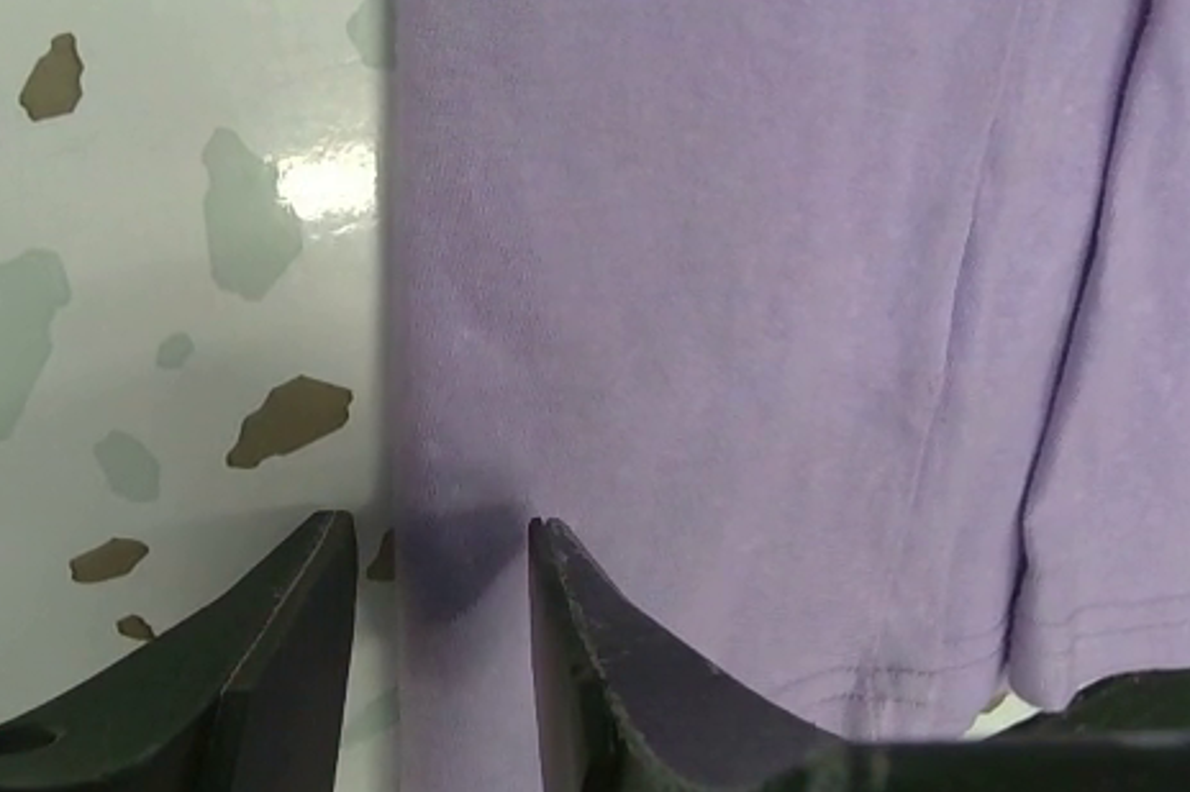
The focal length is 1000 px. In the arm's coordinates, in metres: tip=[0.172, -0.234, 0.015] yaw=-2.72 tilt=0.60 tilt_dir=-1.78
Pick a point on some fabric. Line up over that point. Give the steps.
Fabric: pixel (845, 188)
Where the gripper would land: (425, 515)
Gap right in the picture: about 0.075 m
Gap up in the picture: about 0.045 m
Picture right, in the arm's axes = (cos(yaw), sin(yaw)) = (cos(-2.72), sin(-2.72)) = (-0.912, -0.409)
Picture up, in the arm's axes = (-sin(yaw), cos(yaw)) = (0.409, -0.912)
Move = gap right * picture right + gap up * picture up = 0.075 * (-0.912, -0.409) + 0.045 * (0.409, -0.912) = (-0.050, -0.072) m
New position = tip + move = (0.172, -0.234) + (-0.050, -0.072) = (0.122, -0.306) m
Distance to move = sqrt((-0.050)^2 + (-0.072)^2) = 0.088 m
Lined up before the move (within 0.02 m)? 0.088 >= 0.02, so no
